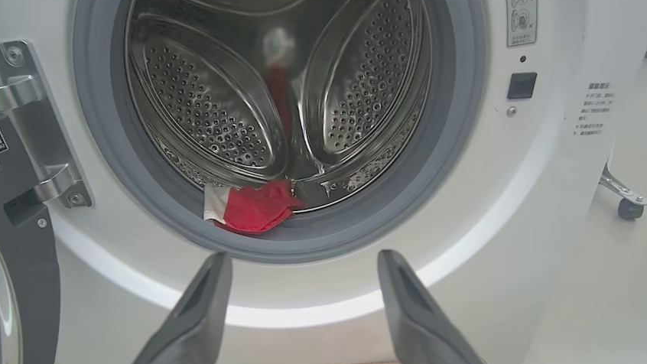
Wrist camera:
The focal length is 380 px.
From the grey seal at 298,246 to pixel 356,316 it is 11.5 cm.
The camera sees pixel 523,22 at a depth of 31.2 cm.
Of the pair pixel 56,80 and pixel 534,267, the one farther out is pixel 534,267.
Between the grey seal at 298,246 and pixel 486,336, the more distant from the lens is pixel 486,336.
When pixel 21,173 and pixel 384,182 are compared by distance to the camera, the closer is pixel 21,173.
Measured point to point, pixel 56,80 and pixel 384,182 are 29.0 cm apart.
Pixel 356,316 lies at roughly 42.6 cm from the camera.
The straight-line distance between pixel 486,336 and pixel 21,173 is 51.9 cm.
